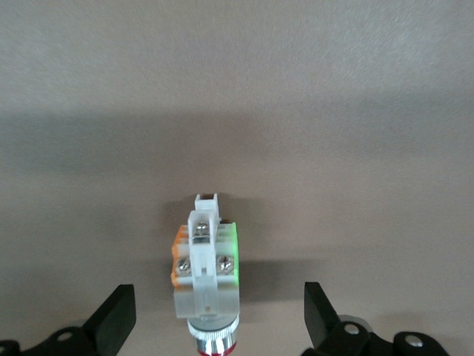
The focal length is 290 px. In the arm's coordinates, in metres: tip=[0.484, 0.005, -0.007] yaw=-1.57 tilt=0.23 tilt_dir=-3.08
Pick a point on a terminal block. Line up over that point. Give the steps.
Terminal block: at (204, 274)
Going straight down, the gripper lands at: (221, 289)
Error right in the image ~ -0.005 m
Error up in the image ~ 0.033 m
Image right, in the arm's axes = (cos(yaw), sin(yaw)) = (cos(-1.57), sin(-1.57)) = (0.001, -1.000)
Image up, in the arm's axes = (-sin(yaw), cos(yaw)) = (1.000, 0.001)
Move = error right * image right + error up * image up = -0.005 * (0.001, -1.000) + 0.033 * (1.000, 0.001) = (0.033, 0.005) m
Goal = tip + move = (0.484, 0.005) + (0.033, 0.005) = (0.517, 0.010) m
Length of the move = sqrt(0.033**2 + 0.005**2) = 0.033 m
Lined up to begin with (within 0.02 m)? 0.033 >= 0.02, so no
